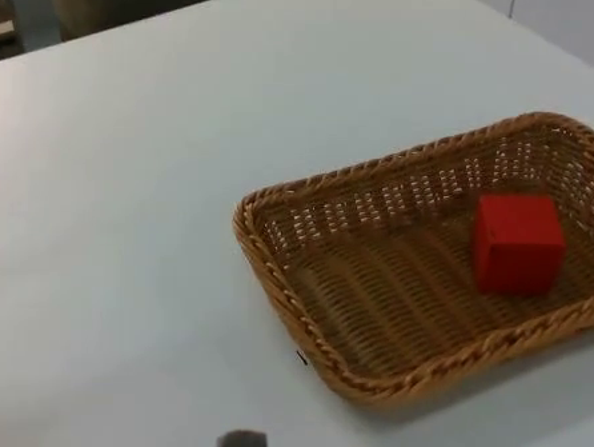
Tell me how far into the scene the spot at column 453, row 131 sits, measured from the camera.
From the lens, the spot at column 453, row 131 is about 743 mm away.
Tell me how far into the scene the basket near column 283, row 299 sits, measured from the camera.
From the lens, the basket near column 283, row 299 is about 502 mm away.
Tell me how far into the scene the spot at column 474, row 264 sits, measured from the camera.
From the lens, the spot at column 474, row 264 is about 579 mm away.
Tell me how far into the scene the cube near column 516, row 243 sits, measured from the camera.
From the lens, the cube near column 516, row 243 is about 538 mm away.
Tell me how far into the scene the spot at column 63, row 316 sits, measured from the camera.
From the lens, the spot at column 63, row 316 is about 567 mm away.
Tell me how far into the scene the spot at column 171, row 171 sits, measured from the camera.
From the lens, the spot at column 171, row 171 is about 691 mm away.
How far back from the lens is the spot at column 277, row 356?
The distance between the lens and the spot at column 277, row 356 is 546 mm.
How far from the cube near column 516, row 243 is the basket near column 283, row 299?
The distance of the basket near column 283, row 299 from the cube near column 516, row 243 is about 159 mm.
